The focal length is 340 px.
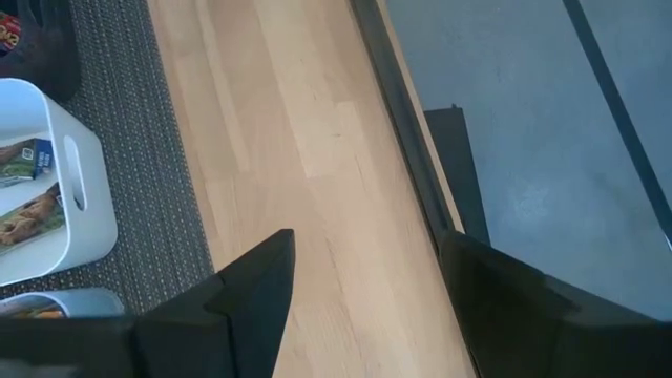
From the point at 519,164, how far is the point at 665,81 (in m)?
0.738

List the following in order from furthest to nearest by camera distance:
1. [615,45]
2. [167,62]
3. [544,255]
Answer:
[615,45] → [544,255] → [167,62]

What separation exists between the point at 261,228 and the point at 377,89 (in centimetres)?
18.4

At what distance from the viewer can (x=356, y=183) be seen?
33.9 centimetres

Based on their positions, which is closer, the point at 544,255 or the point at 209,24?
the point at 209,24

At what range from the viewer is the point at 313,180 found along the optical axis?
1.096 ft

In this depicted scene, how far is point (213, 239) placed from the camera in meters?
0.315

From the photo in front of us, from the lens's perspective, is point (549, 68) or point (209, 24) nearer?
point (209, 24)

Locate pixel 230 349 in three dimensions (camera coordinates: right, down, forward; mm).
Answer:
(-17, 26, 56)

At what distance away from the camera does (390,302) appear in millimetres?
328

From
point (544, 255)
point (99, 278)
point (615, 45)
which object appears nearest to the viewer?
point (99, 278)

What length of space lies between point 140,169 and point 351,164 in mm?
199

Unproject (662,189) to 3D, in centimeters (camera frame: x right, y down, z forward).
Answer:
(125.9, -0.1, 129.4)

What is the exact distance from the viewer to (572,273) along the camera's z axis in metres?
1.199

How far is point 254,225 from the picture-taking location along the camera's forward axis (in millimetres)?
321

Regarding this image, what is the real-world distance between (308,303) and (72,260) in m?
0.188

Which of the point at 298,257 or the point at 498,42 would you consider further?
the point at 498,42

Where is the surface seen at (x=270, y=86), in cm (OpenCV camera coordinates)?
(-6.5, -10.4, 34.1)

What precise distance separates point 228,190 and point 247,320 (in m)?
0.274

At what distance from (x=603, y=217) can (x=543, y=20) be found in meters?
0.808

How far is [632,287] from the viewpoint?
1.231m

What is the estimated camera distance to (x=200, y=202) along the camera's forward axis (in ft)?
1.042

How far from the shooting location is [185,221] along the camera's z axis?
1.028 ft
